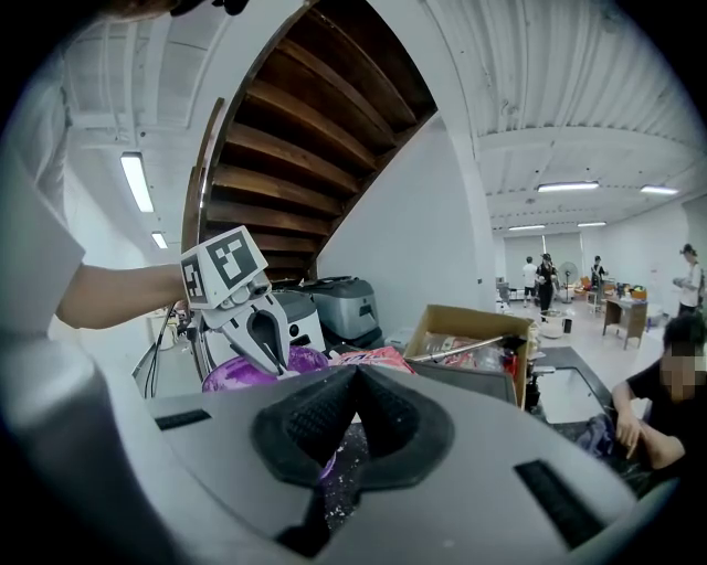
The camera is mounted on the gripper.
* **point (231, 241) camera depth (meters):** 0.155
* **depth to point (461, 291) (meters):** 1.182
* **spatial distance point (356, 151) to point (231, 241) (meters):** 1.391
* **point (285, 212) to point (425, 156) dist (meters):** 1.327
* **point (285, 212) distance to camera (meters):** 1.373
